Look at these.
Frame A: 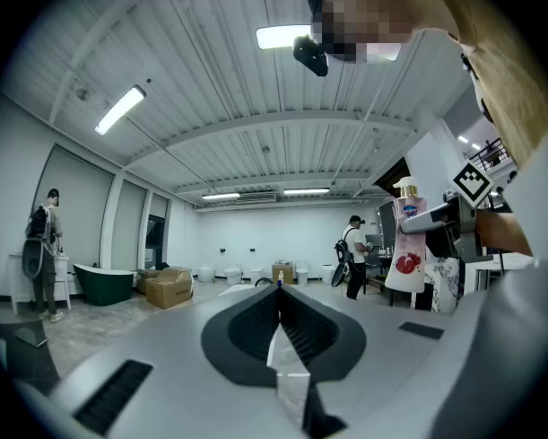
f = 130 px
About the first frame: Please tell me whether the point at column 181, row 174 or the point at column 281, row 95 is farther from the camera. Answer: the point at column 181, row 174
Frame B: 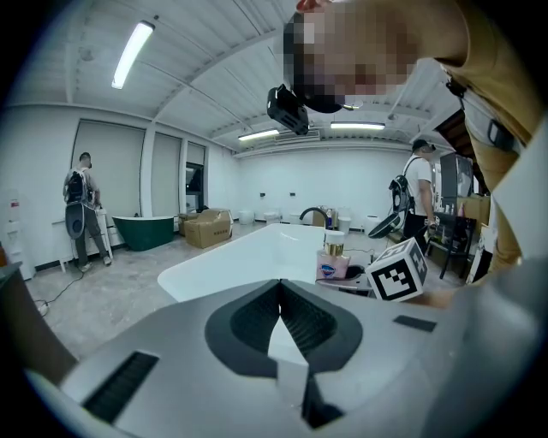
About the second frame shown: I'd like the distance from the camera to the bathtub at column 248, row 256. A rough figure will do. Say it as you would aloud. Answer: one hundred fourteen centimetres
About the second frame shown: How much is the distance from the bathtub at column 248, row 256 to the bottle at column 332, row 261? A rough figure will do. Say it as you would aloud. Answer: one hundred centimetres
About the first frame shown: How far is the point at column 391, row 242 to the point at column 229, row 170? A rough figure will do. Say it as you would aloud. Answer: three hundred ninety-two centimetres
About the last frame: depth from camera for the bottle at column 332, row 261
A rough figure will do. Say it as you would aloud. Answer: twenty-four centimetres
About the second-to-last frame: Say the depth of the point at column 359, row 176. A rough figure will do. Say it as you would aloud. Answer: two hundred ninety-four centimetres
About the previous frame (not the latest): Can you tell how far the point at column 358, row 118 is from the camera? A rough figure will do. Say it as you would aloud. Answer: one hundred forty-one centimetres
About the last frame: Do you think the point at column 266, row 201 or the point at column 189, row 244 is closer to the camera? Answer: the point at column 189, row 244
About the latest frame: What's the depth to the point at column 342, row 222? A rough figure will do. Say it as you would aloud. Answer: three hundred eighteen centimetres
